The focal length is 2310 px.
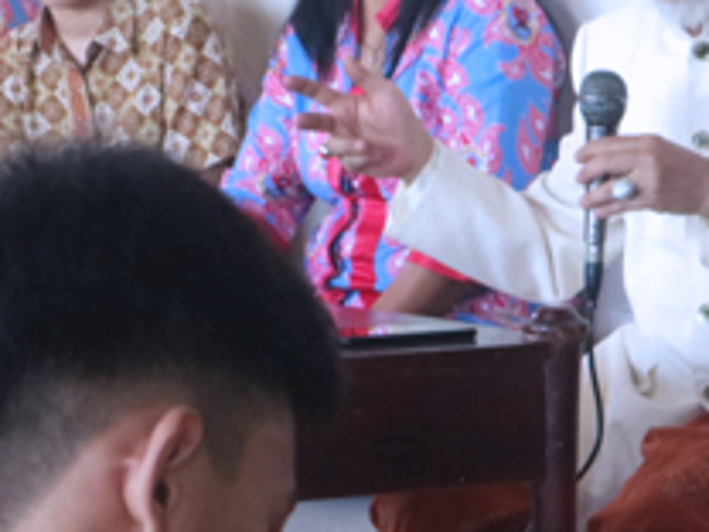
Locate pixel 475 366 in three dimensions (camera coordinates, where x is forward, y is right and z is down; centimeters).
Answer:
(313, 16, 14)

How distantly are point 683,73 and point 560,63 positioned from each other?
1.94ft

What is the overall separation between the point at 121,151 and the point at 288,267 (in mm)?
107

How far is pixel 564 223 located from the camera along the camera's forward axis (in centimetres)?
371

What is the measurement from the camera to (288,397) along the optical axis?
1.12 m

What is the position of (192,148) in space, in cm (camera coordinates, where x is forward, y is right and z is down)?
(472, -33, -24)

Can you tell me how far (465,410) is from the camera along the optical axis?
3144 millimetres

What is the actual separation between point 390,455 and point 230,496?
6.63 ft

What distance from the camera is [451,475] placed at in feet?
10.3

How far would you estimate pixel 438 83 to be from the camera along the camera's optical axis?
4170 mm

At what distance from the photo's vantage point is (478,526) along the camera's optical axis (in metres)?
3.81

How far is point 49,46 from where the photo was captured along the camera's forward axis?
4863 mm

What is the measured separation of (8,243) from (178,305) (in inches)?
3.2

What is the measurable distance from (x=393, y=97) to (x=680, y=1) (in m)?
0.49

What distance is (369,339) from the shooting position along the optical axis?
3087 millimetres

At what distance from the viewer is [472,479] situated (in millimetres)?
3151

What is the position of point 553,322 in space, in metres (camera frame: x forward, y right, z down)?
(3.22, 0.28, 0.08)
